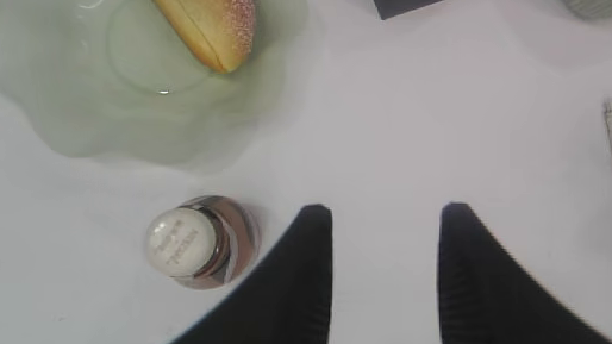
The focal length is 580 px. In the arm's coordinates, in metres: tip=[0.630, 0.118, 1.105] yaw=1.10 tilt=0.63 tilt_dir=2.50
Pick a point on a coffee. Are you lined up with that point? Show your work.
Coffee: at (186, 241)
Where the gripper would land if lowered straight down: (327, 241)
Gap right in the picture ≈ -0.073 m
Gap up in the picture ≈ 0.001 m
Picture right, in the arm's axes = (cos(yaw), sin(yaw)) = (cos(1.10), sin(1.10)) = (0.454, 0.891)
Picture up, in the arm's axes = (-sin(yaw), cos(yaw)) = (-0.891, 0.454)
Move = gap right × picture right + gap up × picture up = -0.073 × (0.454, 0.891) + 0.001 × (-0.891, 0.454) = (-0.034, -0.065) m
Goal = tip + move = (0.630, 0.118) + (-0.034, -0.065) = (0.596, 0.053) m
Length of the move = √((-0.034)² + (-0.065)²) = 0.073 m
Lined up (within 0.02 m)? 0.073 ≥ 0.02, so no
